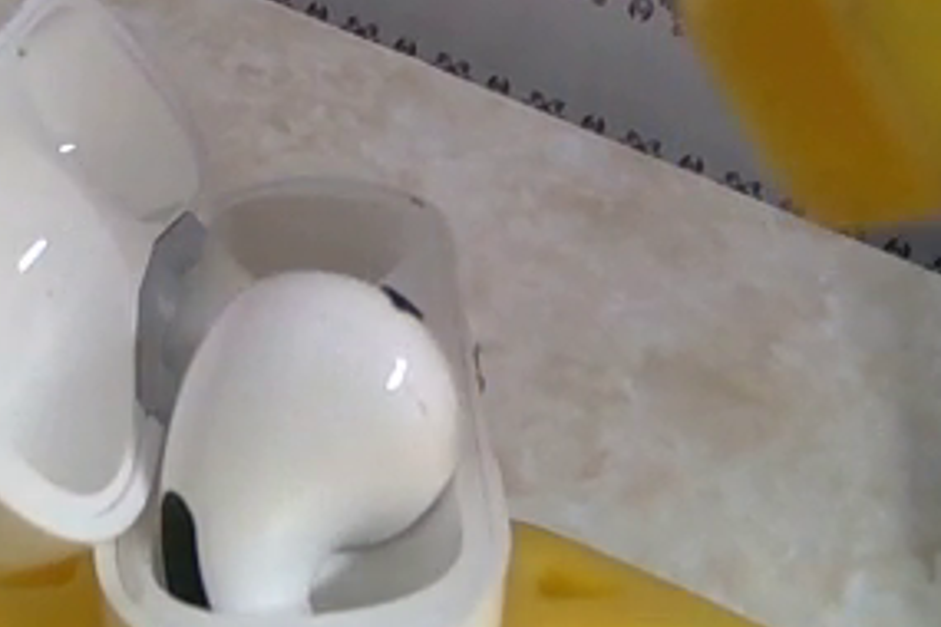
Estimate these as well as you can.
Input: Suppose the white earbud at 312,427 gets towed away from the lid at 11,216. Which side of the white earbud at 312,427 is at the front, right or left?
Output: Right
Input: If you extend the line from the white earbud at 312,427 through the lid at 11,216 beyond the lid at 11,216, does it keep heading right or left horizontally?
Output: Left
